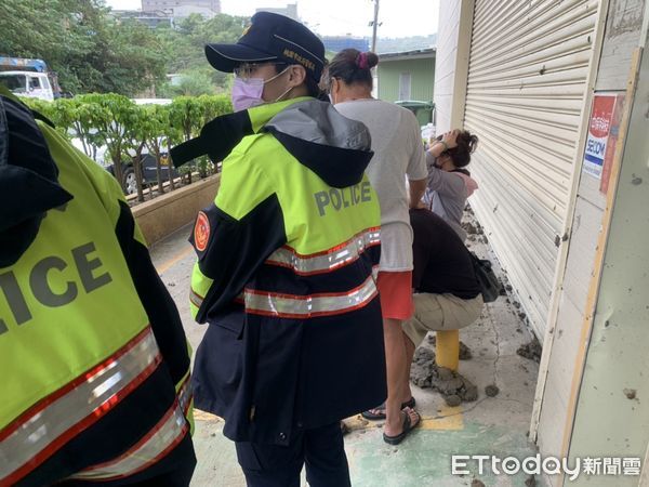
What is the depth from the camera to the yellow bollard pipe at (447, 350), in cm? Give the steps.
Opposite edges: (450, 330), (450, 370)
True span across the line of sight ≈ 26.1 cm
Apparent span = 370 - 330 = 40 px
Focal length ≈ 460 px
Distance from the camera = focal length · true span / apparent span = 460 · 26.1 / 40 = 300.1 cm
